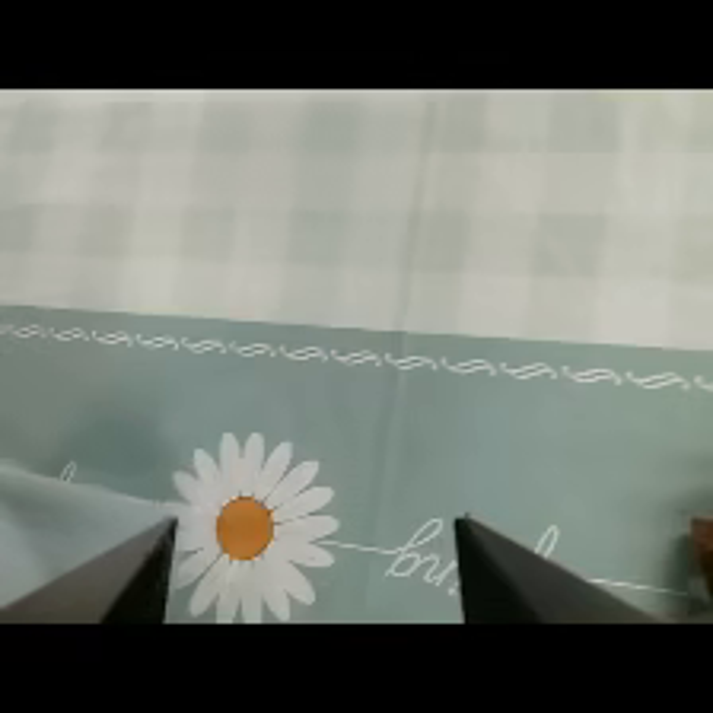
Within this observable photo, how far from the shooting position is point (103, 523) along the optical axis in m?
0.488

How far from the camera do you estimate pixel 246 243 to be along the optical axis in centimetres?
49.9

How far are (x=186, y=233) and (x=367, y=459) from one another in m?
0.207

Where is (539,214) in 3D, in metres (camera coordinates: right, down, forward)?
(0.140, -0.112, 0.446)

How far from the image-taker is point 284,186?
0.499m

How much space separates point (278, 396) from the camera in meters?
0.474

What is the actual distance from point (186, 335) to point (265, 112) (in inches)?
6.55

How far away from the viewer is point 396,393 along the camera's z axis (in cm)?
45.2

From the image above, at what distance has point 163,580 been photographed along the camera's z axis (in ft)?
0.600

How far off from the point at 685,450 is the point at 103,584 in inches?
13.79

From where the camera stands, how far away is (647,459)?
1.319 feet

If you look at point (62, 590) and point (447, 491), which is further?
point (447, 491)

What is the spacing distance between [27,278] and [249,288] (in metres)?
0.178

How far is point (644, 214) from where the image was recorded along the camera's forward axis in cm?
42.9

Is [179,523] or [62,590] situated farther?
[179,523]

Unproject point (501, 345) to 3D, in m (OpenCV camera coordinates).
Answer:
(0.115, -0.032, 0.439)

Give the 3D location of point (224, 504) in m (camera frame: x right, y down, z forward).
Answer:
(-0.055, 0.069, 0.469)

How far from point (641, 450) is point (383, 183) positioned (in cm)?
22.9

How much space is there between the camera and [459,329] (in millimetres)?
448

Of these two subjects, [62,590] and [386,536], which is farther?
[386,536]

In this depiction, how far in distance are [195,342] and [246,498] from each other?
0.371ft
